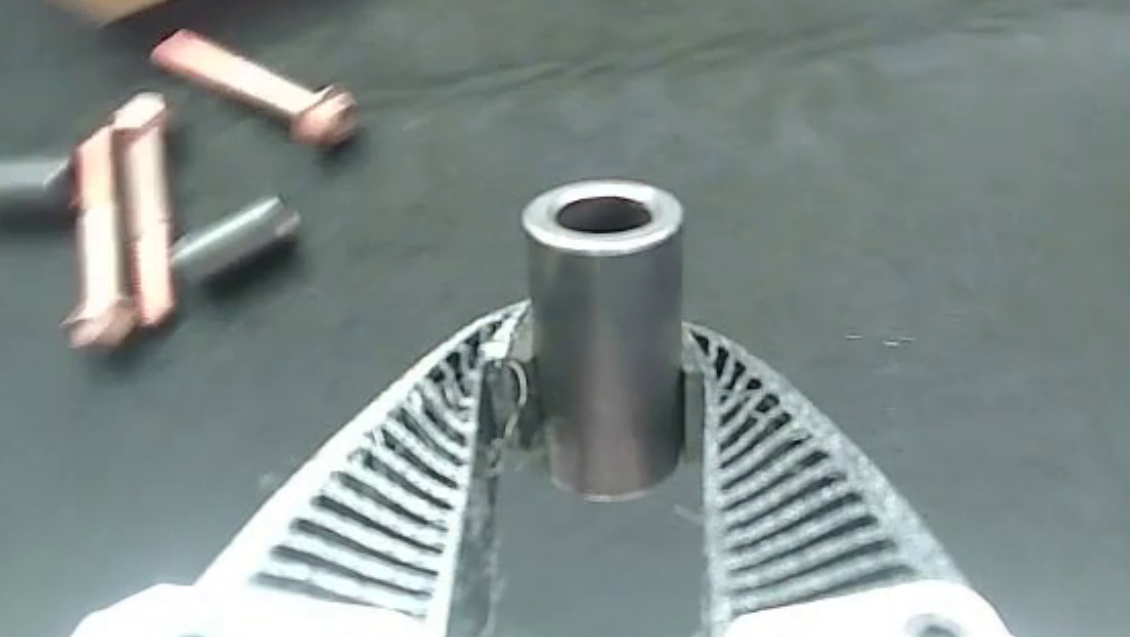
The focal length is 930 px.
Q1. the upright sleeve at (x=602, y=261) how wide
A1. Around 20 mm

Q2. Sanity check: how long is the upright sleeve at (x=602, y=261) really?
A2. Around 44 mm

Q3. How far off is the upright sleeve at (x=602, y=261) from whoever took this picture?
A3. Around 115 mm

